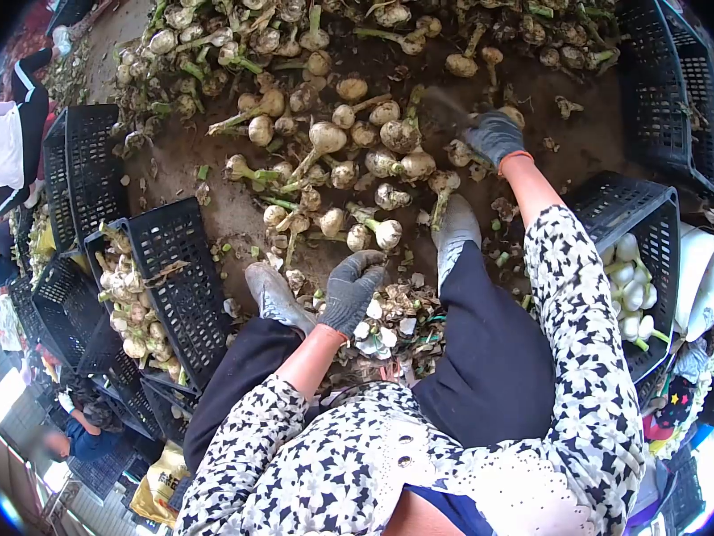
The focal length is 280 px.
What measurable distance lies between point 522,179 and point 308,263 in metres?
0.464

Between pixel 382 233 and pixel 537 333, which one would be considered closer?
pixel 537 333

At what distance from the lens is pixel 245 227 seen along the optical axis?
605mm

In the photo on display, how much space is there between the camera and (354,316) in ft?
1.158

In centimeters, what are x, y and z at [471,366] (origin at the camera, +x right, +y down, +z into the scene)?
(9.8, 8.5, 21.1)

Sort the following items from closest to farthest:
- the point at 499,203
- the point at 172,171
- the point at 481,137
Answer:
the point at 481,137
the point at 499,203
the point at 172,171

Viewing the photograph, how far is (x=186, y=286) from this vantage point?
0.568 m

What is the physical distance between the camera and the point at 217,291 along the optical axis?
0.672 meters

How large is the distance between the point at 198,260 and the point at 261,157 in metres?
0.309

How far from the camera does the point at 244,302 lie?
0.701 m

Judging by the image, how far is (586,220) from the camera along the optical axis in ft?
1.122

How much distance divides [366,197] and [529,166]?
311mm

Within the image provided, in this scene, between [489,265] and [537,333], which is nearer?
[537,333]

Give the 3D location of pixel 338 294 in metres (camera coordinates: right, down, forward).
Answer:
(-0.024, 0.034, 0.357)

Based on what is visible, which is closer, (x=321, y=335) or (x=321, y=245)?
(x=321, y=335)

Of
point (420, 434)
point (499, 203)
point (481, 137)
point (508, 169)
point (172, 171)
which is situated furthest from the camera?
point (172, 171)

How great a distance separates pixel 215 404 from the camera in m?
0.384

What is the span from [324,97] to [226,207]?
1.126 feet

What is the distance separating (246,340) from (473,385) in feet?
1.468

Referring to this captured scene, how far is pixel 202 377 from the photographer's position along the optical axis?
566 millimetres

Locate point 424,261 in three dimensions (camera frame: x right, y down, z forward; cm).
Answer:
(14.1, -1.4, 56.3)

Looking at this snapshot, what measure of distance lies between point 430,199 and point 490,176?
13.7 cm

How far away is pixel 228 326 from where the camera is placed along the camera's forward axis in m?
0.694
